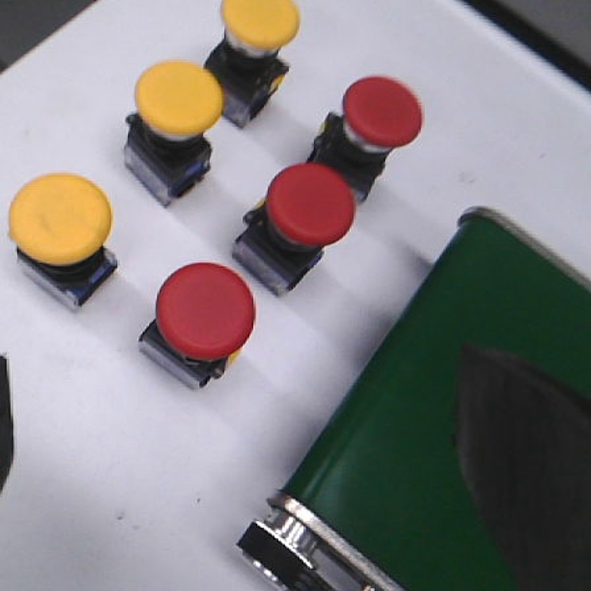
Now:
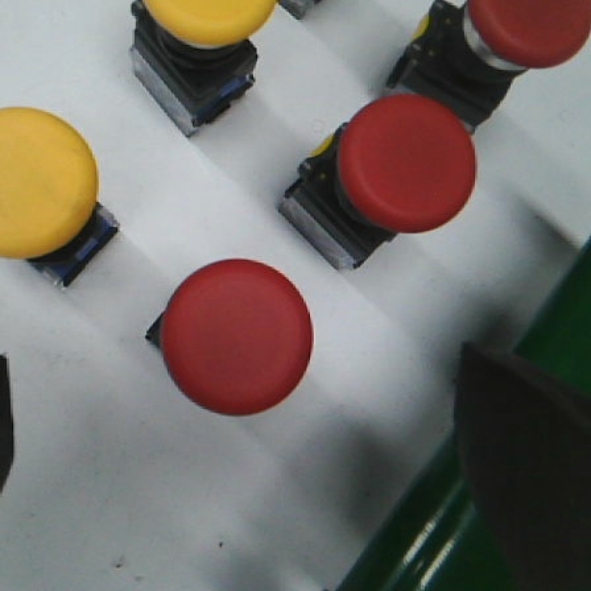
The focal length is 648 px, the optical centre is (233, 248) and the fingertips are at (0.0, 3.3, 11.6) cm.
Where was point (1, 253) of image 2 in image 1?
[49, 262]
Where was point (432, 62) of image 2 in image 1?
[329, 151]
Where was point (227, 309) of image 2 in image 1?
[198, 291]
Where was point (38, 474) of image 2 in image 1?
[57, 448]
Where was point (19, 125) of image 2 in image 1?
[62, 182]
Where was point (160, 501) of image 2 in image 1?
[151, 468]
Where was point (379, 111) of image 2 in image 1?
[292, 172]
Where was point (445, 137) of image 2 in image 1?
[334, 187]
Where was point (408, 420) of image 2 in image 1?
[332, 402]
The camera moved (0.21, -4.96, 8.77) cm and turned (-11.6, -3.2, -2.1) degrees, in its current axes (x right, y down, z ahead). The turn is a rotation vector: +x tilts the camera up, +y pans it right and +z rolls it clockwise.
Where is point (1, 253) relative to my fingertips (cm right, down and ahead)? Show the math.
In image 1: (49, 262)
Lens distortion: small
Without the rotation = (49, 262) rotated by (11.6, 3.2, 2.1) degrees = (87, 124)
Parallax in y = 124 - 253 = -129 px
Pixels from centre = 124 - 248 = -124 px
Depth = (focal length * move down - pixels from centre * move ahead) / parallax = (648 * (-4.96) - (-124) * 8.77) / (-129) = (-3214.08 - (-1087.48)) / (-129) = -2126.6 / (-129) = 16.5 cm
Right of the camera = (x - centre x) * depth / focal length = (1 - 233) * 16.5 / 648 = -5.9 cm
Down from the camera = (y - centre y) * depth / focal length = (253 - 248) * 16.5 / 648 = 0.1 cm
From the fingertips = (right, down, depth) - fingertips = (-5.9, 0.1, 16.5) - (0.0, 3.3, 11.6) = (-5.9, -3.2, 4.9) cm
Between the fingers? no
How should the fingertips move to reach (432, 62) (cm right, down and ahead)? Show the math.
In image 1: (329, 151)
Lens distortion: small
Without the rotation = (329, 151) rotated by (11.6, 3.2, 2.1) degrees = (379, 13)
Parallax in x = 379 - 432 = -53 px
Pixels from centre = 379 - 233 = 146 px
Depth = (focal length * move right - pixels from centre * move ahead) / parallax = (648 * 0.21 - 146 * 8.77) / (-53) = (136.08 - 1280.42) / (-53) = -1144.34 / (-53) = 21.6 cm
Right of the camera = (x - centre x) * depth / focal length = (432 - 233) * 21.6 / 648 = 6.6 cm
Down from the camera = (y - centre y) * depth / focal length = (62 - 248) * 21.6 / 648 = -6.2 cm
From the fingertips = (right, down, depth) - fingertips = (6.6, -6.2, 21.6) - (0.0, 3.3, 11.6) = (6.6, -9.5, 10.0) cm
Between the fingers? no
